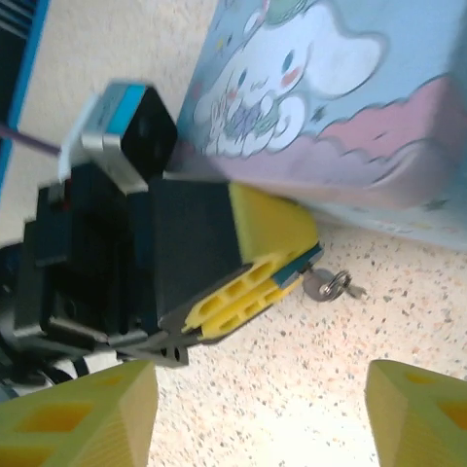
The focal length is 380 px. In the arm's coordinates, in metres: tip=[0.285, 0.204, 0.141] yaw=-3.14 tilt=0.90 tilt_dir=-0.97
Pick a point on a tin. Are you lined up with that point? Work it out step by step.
Tin: at (380, 126)
Going straight down, the gripper lands at: (408, 353)
Offset right in the image ≈ 0.032 m, after correcting for the viewing angle (in raw pixels, the point is left of the landing spot)
Offset up in the image ≈ 0.061 m
Image right, in the arm's axes = (cos(yaw), sin(yaw)) = (cos(-3.14), sin(-3.14)) = (-1.000, -0.002)
Image up, in the arm's axes = (-sin(yaw), cos(yaw)) = (0.002, -1.000)
Move = offset right * image right + offset up * image up = 0.032 * (-1.000, -0.002) + 0.061 * (0.002, -1.000) = (-0.032, -0.061) m
Target = tip + move = (0.285, 0.204) + (-0.032, -0.061) = (0.253, 0.143) m
Length of the move = sqrt((-0.032)^2 + (-0.061)^2) = 0.069 m
Lined up (within 0.02 m)? 0.069 >= 0.02, so no
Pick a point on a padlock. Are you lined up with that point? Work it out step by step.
Padlock: at (317, 283)
Going straight down, the gripper lands at: (408, 353)
Offset right in the image ≈ -0.016 m
Offset up in the image ≈ 0.031 m
Image right, in the arm's axes = (cos(yaw), sin(yaw)) = (cos(-3.14), sin(-3.14)) = (-1.000, -0.002)
Image up, in the arm's axes = (-sin(yaw), cos(yaw)) = (0.002, -1.000)
Move = offset right * image right + offset up * image up = -0.016 * (-1.000, -0.002) + 0.031 * (0.002, -1.000) = (0.016, -0.031) m
Target = tip + move = (0.285, 0.204) + (0.016, -0.031) = (0.301, 0.173) m
Length of the move = sqrt(0.016^2 + (-0.031)^2) = 0.035 m
Lined up (within 0.02 m)? 0.035 >= 0.02, so no
